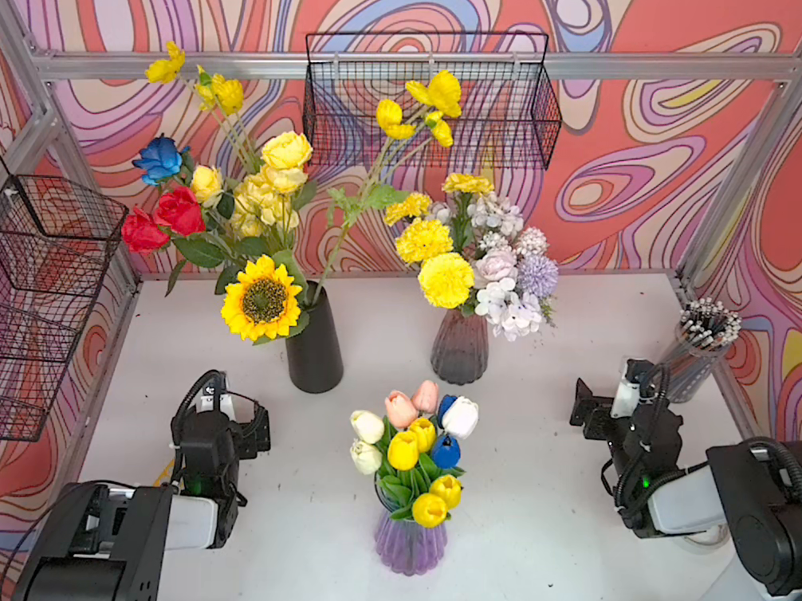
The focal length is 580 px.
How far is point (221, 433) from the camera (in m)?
0.73
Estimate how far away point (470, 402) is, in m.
0.67
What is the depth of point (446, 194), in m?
0.90
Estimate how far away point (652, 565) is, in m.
0.86
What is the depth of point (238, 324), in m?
0.66
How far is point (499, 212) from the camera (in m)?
0.86
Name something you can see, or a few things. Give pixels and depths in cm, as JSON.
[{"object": "mixed rose bouquet", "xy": [248, 198], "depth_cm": 76.4}, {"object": "sunflower", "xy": [263, 301], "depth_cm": 66.9}, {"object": "yellow and lilac bouquet", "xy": [469, 244], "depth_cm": 91.9}]
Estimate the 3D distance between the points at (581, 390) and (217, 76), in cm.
69.5
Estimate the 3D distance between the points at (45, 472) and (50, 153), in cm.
53.7
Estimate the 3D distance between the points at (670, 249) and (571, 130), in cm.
39.3
